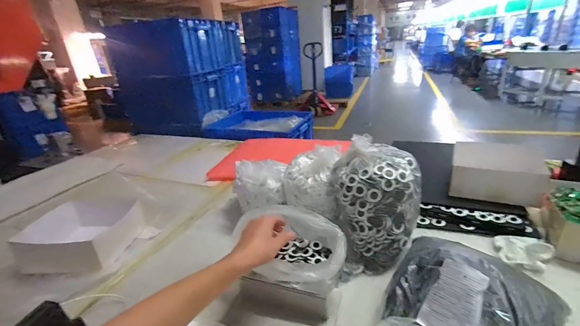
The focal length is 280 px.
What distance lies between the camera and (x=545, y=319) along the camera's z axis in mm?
412

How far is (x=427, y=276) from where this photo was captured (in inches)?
18.41

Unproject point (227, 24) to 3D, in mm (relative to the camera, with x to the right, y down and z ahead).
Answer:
(-402, -888, 1794)

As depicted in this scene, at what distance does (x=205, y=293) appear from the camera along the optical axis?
38.3 centimetres

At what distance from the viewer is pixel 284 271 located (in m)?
0.488

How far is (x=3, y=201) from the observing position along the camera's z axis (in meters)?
0.865

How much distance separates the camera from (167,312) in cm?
35.3

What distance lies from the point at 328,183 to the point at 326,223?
15.3 cm

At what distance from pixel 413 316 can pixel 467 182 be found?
1.445ft

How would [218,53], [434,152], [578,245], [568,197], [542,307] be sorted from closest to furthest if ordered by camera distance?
[542,307] < [578,245] < [568,197] < [434,152] < [218,53]

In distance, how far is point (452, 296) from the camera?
41.2 centimetres

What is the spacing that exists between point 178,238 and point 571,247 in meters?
0.890

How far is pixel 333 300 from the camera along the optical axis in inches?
20.99

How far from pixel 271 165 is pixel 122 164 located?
30.18 inches

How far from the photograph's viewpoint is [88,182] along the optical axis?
3.468ft

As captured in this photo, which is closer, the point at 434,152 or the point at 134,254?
the point at 134,254

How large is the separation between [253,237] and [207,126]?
120.5 centimetres

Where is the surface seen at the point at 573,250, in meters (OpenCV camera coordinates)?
(0.577, 0.178, 0.568)

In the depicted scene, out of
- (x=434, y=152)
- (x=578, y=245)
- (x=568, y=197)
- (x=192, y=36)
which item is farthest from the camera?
(x=192, y=36)

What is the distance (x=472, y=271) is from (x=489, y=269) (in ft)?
0.191

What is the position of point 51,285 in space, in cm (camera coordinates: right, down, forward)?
(-51.7, 26.4, 60.4)

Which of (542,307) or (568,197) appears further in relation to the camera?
(568,197)

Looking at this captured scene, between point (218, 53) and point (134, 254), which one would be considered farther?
point (218, 53)
